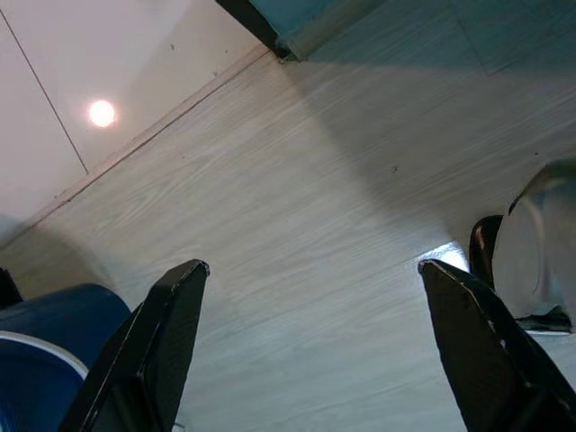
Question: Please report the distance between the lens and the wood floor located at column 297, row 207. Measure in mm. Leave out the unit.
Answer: 651

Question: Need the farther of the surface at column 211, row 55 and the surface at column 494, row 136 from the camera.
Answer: surface at column 211, row 55

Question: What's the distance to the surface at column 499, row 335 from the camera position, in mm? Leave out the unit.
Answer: 73

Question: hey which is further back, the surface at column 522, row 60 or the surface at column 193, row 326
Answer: surface at column 522, row 60

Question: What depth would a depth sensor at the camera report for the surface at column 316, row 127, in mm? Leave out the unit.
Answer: 613

